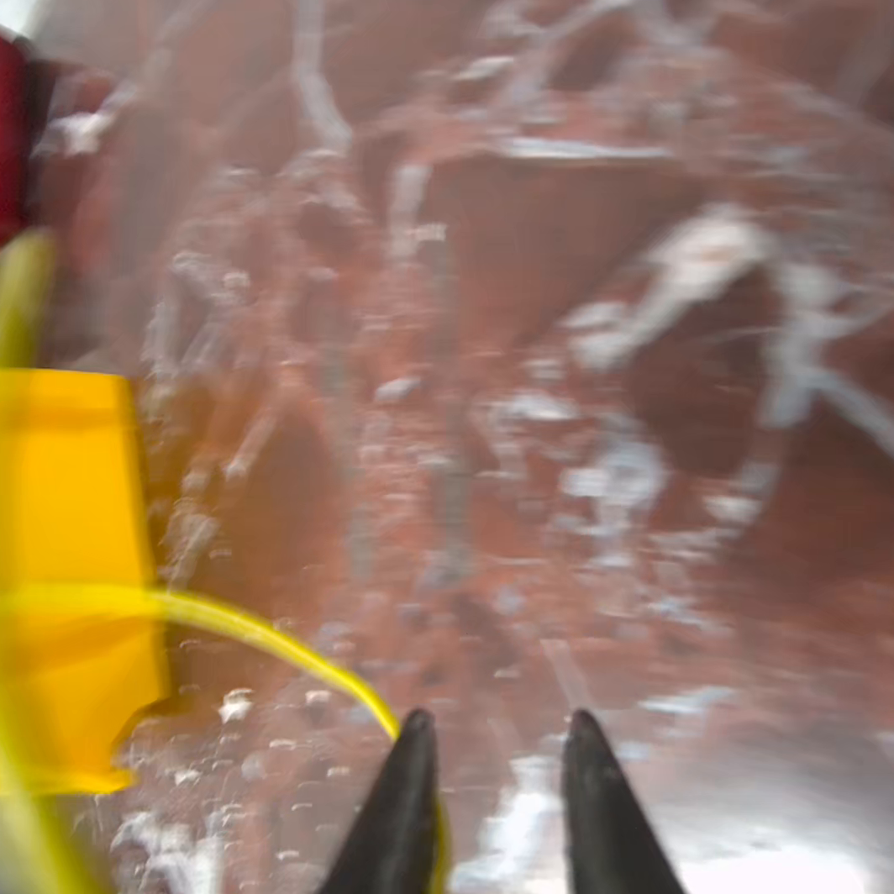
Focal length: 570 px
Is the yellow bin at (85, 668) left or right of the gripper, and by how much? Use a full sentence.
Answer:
In the left-right direction, the yellow bin is displaced from the claw by 16.2 centimetres to the left.
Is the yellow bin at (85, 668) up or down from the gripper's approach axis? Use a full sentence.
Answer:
For pointing at the yellow bin at (85, 668), the required vertical shift in the gripper's own frame is down.
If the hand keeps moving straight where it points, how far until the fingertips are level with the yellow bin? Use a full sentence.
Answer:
In the gripper's forward direction, the gap from the tips to the yellow bin measures 10.0 centimetres.
